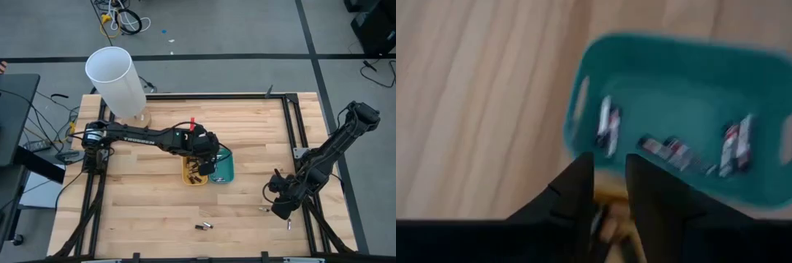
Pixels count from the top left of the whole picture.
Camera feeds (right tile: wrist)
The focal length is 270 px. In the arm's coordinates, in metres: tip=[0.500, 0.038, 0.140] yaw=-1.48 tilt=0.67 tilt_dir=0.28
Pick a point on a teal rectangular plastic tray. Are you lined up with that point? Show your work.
Teal rectangular plastic tray: pixel (693, 123)
Spot straight below the gripper: (617, 180)
Error right in the image ≈ 0.066 m
Error up in the image ≈ 0.049 m
Image right, in the arm's axes = (cos(yaw), sin(yaw)) = (cos(-1.48), sin(-1.48)) = (0.091, -0.996)
Image up, in the arm's axes = (-sin(yaw), cos(yaw)) = (0.996, 0.091)
Move = error right · image right + error up · image up = 0.066 · (0.091, -0.996) + 0.049 · (0.996, 0.091) = (0.055, -0.061) m
Target = tip + move = (0.500, 0.038) + (0.055, -0.061) = (0.555, -0.023) m
Length of the move = √(0.055² + (-0.061)²) = 0.082 m
Lined up (within 0.02 m)? 0.082 ≥ 0.02, so no
